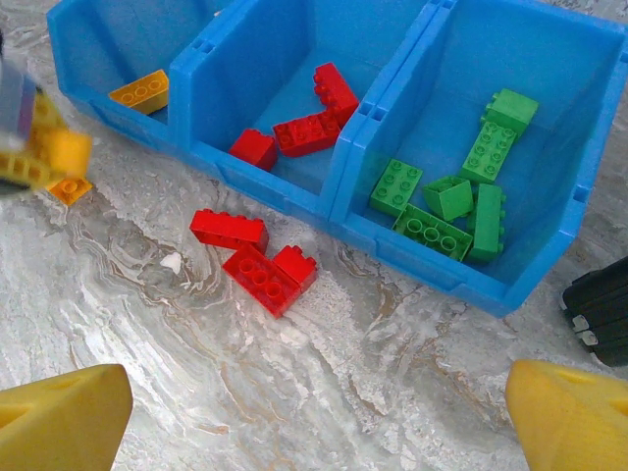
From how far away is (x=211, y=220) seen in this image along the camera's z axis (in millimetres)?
336

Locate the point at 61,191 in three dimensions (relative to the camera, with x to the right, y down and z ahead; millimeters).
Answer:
(-252, -44, 376)

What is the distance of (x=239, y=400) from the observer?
30.4 centimetres

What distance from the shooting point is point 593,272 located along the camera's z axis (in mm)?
279

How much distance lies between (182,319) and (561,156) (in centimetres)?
34.1

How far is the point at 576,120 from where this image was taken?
309mm

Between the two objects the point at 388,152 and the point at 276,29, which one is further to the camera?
the point at 276,29

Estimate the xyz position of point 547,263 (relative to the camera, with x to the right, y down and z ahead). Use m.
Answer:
(0.145, 0.017, 0.238)

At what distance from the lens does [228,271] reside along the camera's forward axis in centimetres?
32.5

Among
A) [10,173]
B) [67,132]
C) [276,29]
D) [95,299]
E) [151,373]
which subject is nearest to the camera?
[10,173]

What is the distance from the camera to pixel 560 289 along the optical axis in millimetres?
329

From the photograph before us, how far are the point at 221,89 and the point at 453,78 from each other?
0.779 ft

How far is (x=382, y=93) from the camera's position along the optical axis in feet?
0.92

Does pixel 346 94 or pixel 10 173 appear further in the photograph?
pixel 346 94

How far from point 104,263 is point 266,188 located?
0.570 feet

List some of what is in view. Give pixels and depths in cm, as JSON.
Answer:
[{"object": "black case", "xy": [601, 309], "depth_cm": 26.7}, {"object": "small orange brick", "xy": [67, 190], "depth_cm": 37.7}]

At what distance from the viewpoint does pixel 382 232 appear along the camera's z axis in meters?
0.30

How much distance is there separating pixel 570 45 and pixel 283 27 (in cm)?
25.9
